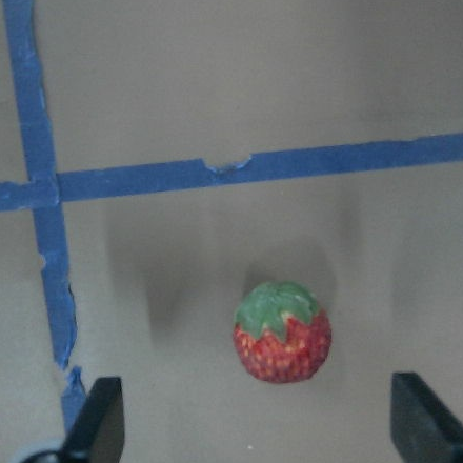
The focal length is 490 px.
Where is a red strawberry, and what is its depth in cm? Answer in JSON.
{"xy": [282, 336], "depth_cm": 15.0}
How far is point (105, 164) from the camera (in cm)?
16.5
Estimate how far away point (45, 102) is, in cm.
16.1
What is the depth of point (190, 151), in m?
0.167
